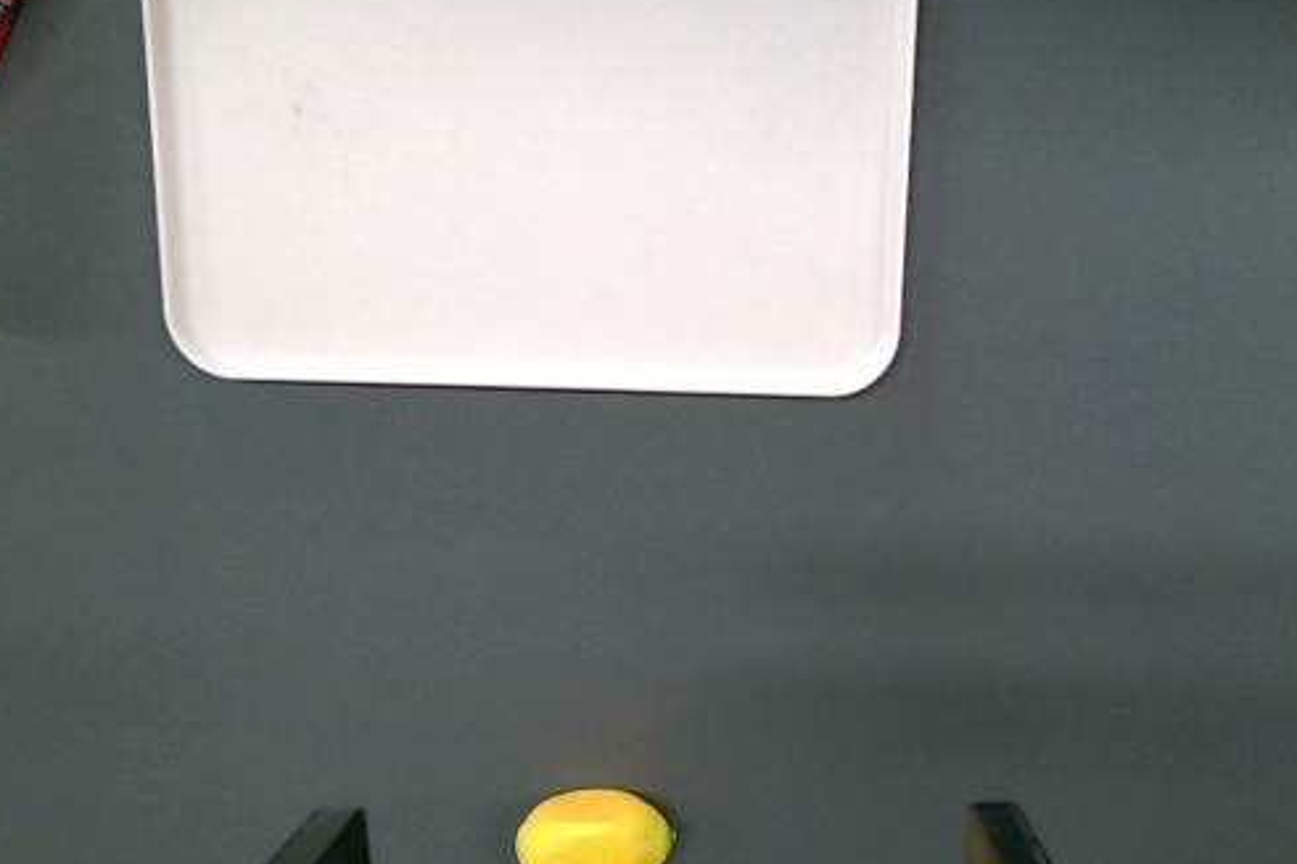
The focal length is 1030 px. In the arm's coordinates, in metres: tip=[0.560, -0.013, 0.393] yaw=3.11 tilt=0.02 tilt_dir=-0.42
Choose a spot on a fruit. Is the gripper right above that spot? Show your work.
Fruit: at (595, 846)
Where the gripper would land: (725, 466)
Error right in the image ≈ -0.071 m
Error up in the image ≈ -0.197 m
Image right, in the arm's axes = (cos(yaw), sin(yaw)) = (cos(3.11), sin(3.11)) = (-1.000, 0.032)
Image up, in the arm's axes = (-sin(yaw), cos(yaw)) = (-0.032, -1.000)
Move = error right × image right + error up × image up = -0.071 × (-1.000, 0.032) + (-0.197) × (-0.032, -1.000) = (0.077, 0.195) m
New position = tip + move = (0.560, -0.013) + (0.077, 0.195) = (0.637, 0.182) m
Length of the move = √(0.077² + 0.195²) = 0.210 m
Lined up (within 0.02 m)? 0.210 ≥ 0.02, so no
